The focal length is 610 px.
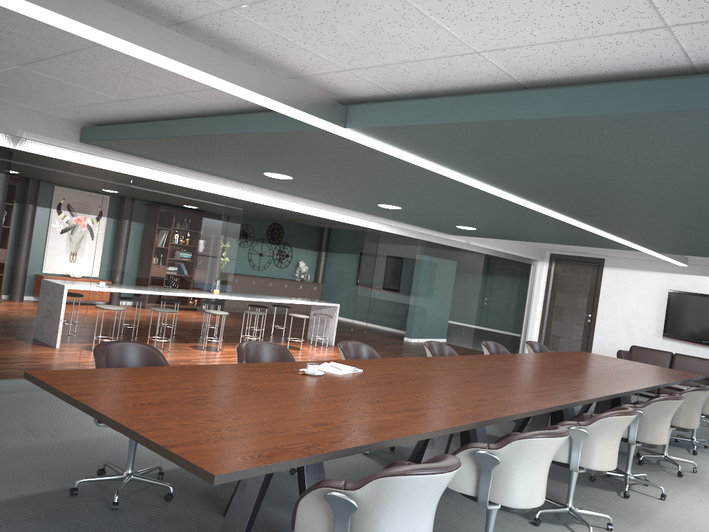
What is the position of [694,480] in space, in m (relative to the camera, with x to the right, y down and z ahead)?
(2.83, 1.78, 5.10)

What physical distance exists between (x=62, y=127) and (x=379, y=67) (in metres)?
3.33

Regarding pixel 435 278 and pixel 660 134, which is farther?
pixel 435 278

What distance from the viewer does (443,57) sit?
2.33m

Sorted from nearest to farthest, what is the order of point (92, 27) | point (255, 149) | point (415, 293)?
point (92, 27) → point (255, 149) → point (415, 293)

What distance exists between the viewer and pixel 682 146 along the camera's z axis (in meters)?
2.50

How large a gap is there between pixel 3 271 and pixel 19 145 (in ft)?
3.17

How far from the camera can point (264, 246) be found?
47.0ft

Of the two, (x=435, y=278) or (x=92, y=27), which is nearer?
(x=92, y=27)

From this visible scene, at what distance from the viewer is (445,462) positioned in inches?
79.8

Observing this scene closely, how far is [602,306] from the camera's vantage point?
11.2 m

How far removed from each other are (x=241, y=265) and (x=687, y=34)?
12555mm

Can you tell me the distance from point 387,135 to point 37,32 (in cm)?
166

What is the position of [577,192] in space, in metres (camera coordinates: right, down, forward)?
(1.43, -0.47, 3.94)

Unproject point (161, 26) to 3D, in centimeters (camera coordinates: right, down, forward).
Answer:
(-71, -88, 226)

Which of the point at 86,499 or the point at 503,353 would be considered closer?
the point at 86,499

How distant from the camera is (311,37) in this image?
7.62 feet

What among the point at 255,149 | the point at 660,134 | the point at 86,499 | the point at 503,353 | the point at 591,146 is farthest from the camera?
the point at 503,353

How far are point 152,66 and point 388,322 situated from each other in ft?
19.5

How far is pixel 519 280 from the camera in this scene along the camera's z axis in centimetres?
1140

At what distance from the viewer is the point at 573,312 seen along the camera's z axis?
11529mm

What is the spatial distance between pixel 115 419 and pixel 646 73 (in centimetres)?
226

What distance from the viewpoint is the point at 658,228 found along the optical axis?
203 inches
